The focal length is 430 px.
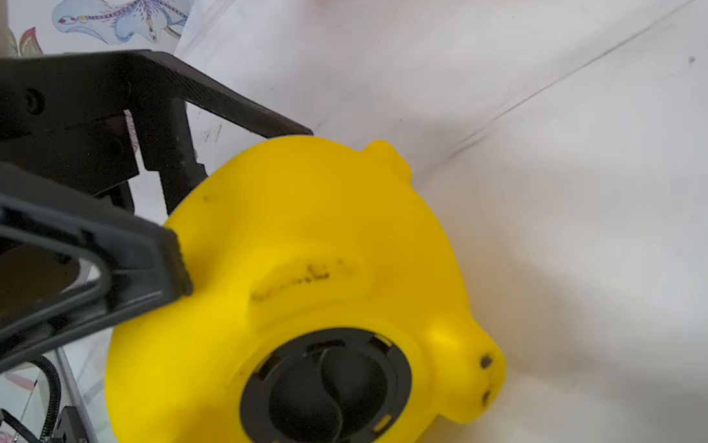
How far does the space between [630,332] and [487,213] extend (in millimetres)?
66

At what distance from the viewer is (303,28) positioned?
0.353 meters

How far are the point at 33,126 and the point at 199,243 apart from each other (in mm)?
83

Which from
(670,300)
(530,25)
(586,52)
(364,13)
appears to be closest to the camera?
(670,300)

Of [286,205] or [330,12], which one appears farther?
[330,12]

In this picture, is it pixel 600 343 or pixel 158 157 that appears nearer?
pixel 600 343

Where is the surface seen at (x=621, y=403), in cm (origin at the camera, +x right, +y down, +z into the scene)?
(7.5, 4.8, 11.1)

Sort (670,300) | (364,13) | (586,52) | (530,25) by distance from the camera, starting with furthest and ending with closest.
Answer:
(364,13) → (530,25) → (586,52) → (670,300)

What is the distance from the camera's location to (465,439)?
14.2 centimetres

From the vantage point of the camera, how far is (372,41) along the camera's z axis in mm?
272

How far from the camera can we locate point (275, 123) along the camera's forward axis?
0.174m

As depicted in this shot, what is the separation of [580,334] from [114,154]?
0.179 metres

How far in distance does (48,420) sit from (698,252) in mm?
589

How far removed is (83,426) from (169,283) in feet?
1.498

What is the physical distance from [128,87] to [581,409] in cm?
19.1

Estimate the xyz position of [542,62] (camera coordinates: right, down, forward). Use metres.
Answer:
(0.076, -0.059, 0.171)

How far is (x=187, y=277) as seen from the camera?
8.9cm

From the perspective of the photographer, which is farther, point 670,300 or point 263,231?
point 670,300

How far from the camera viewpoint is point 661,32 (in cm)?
13.8

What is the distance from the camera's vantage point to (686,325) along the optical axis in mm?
106

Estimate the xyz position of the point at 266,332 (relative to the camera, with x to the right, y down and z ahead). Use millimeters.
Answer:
(-16, 20, 83)

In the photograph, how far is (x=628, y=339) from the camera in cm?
11.5

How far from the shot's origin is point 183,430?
93 mm
